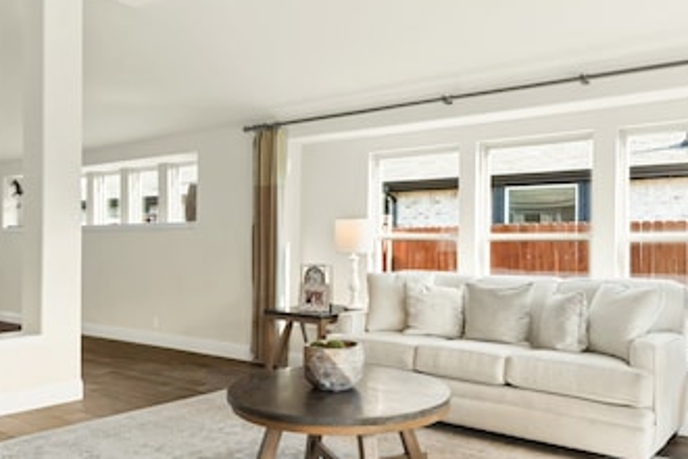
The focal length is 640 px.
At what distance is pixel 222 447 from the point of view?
342 cm

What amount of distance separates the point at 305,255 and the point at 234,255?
77 cm

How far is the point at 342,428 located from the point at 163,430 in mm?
1837

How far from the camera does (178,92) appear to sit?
629 cm

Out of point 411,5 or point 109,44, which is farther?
point 109,44

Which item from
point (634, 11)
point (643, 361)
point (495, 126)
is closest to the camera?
point (643, 361)

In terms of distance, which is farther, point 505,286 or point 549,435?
point 505,286

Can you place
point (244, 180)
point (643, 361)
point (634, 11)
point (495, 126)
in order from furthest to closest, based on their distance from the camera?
point (244, 180) > point (495, 126) > point (634, 11) > point (643, 361)

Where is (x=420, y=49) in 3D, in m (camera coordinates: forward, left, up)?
(4.83, -0.56, 1.31)

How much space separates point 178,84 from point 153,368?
2657mm

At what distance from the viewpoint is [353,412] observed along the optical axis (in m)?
2.45

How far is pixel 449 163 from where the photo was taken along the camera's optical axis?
557 cm

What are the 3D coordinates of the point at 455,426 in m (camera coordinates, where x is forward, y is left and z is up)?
(3.96, -0.71, -1.27)

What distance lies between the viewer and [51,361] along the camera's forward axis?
4348 mm

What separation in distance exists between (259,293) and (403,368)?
236 cm

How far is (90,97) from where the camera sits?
270 inches

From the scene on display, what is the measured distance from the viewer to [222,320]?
655 cm

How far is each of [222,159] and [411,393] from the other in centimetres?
443

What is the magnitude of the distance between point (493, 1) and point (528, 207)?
1.65 meters

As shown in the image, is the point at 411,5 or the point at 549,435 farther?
the point at 411,5

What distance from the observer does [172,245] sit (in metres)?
7.13

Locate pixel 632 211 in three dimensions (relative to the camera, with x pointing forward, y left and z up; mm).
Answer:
(4605, -2089, 117)

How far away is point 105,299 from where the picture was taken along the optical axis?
7813 mm
